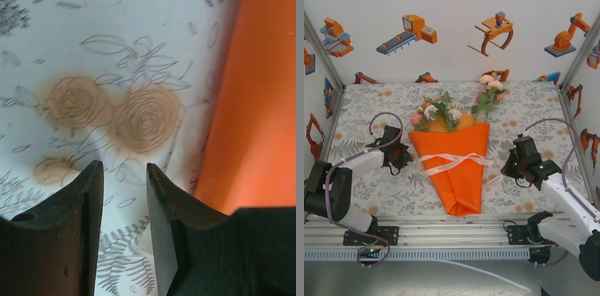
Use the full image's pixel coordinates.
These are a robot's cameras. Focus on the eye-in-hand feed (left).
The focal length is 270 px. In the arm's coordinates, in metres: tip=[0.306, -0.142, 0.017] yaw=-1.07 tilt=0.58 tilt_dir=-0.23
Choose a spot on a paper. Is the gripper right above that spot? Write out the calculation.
Paper: pixel (289, 92)
Where the gripper would land: (118, 160)
Gap right in the picture ≈ 0.086 m
Gap up in the picture ≈ 0.038 m
Picture right, in the arm's axes = (cos(yaw), sin(yaw)) = (cos(-1.07), sin(-1.07)) = (0.480, -0.877)
Picture up, in the arm's axes = (-sin(yaw), cos(yaw)) = (0.877, 0.480)
Move = gap right * picture right + gap up * picture up = 0.086 * (0.480, -0.877) + 0.038 * (0.877, 0.480) = (0.075, -0.057) m
New position = tip + move = (0.306, -0.142) + (0.075, -0.057) = (0.381, -0.199) m
Distance to move = sqrt(0.075^2 + (-0.057)^2) = 0.094 m
Lined up (within 0.02 m)? 0.094 >= 0.02, so no
